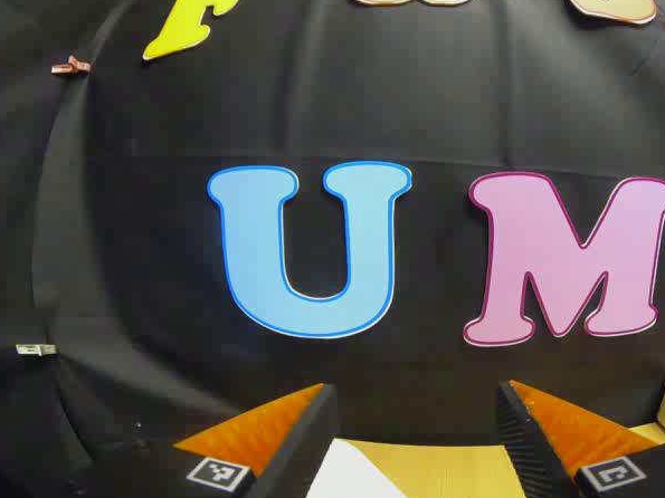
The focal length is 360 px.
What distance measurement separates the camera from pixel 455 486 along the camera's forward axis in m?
0.52

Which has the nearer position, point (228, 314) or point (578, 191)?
point (578, 191)

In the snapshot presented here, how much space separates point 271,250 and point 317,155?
188mm

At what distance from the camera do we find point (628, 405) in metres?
0.47

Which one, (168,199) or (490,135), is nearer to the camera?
(490,135)

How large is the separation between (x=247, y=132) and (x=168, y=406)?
724 mm

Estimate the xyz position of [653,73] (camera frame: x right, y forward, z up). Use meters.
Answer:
(0.523, 0.349, 0.344)

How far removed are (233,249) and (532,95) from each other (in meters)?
0.56

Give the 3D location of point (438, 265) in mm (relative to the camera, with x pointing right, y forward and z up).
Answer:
(159, 521, -29)

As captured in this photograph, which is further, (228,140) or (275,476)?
(228,140)

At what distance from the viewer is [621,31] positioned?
0.35 metres

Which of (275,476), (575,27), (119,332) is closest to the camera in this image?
(275,476)

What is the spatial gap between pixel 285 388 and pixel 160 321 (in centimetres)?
30.3

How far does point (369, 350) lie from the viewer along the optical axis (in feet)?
1.91

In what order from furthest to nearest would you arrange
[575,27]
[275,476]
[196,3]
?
1. [196,3]
2. [575,27]
3. [275,476]

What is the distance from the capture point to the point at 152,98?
2.013 ft

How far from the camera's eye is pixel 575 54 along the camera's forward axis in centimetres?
39.6

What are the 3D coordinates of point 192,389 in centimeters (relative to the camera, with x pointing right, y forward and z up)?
(-34.7, 74.5, -37.0)

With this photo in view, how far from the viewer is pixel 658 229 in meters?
0.39

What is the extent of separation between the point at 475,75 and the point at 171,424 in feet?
3.47

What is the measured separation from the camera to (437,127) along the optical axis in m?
0.49

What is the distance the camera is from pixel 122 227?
26.34 inches

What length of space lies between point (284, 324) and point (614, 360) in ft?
1.94
